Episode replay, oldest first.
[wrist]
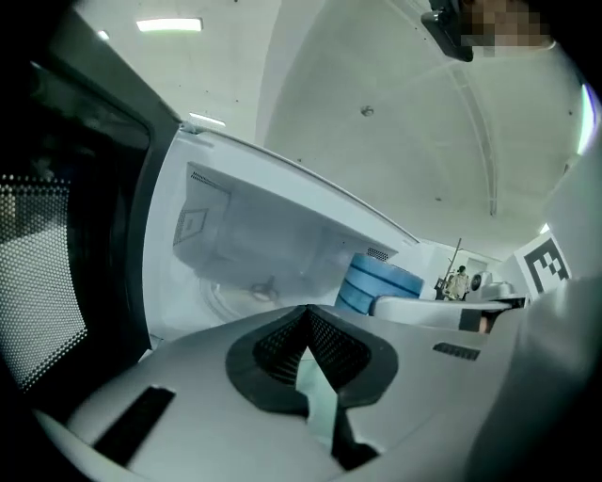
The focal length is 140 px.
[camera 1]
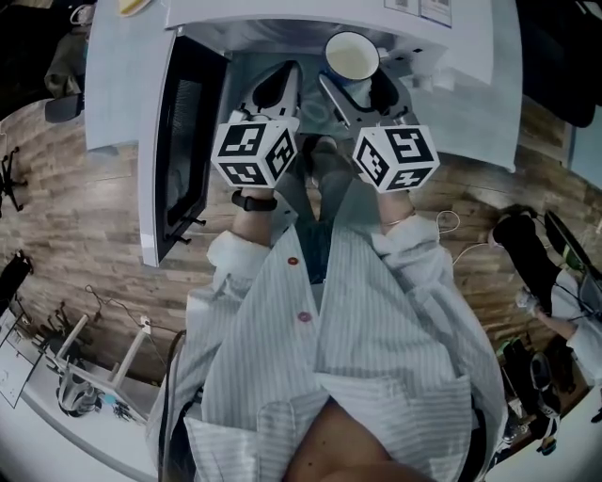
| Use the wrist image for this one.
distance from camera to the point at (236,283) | 26 centimeters |
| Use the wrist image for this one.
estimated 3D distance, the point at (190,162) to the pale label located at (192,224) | 16 centimeters |
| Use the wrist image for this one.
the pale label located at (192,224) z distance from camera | 22 centimeters |
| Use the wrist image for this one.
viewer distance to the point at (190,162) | 9 centimeters |
